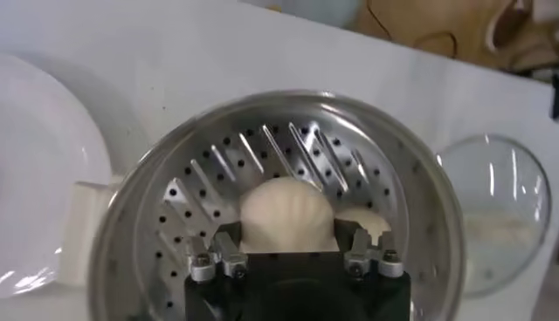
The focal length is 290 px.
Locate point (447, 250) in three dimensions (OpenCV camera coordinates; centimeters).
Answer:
(14.4, 7.6, 25.2)

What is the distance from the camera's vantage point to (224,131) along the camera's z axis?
27.1 cm

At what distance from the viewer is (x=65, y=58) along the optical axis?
367 mm

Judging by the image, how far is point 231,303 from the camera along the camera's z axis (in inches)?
4.90

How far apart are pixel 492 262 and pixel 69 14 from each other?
2.513 ft

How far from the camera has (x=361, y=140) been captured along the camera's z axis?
0.277 metres

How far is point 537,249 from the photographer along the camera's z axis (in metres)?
0.541

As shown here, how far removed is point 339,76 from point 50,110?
38.8 centimetres

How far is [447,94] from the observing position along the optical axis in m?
0.471

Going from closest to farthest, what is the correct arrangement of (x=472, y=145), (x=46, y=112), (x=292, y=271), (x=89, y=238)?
(x=292, y=271)
(x=89, y=238)
(x=46, y=112)
(x=472, y=145)

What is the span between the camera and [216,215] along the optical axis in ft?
0.915

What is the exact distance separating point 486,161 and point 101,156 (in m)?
0.603

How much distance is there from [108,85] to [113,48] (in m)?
0.049

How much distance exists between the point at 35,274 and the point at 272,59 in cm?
43.3

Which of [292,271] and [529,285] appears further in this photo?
[529,285]

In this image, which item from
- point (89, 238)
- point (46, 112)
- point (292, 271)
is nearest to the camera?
point (292, 271)

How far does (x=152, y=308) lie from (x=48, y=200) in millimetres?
232

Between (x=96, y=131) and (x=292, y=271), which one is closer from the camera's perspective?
(x=292, y=271)

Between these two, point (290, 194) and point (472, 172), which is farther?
point (472, 172)

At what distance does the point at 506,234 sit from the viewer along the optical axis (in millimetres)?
522

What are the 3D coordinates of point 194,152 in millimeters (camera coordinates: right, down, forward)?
(-83, -11, 273)

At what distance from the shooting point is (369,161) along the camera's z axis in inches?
11.01

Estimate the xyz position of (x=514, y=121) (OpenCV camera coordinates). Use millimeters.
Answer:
(404, -74, 502)
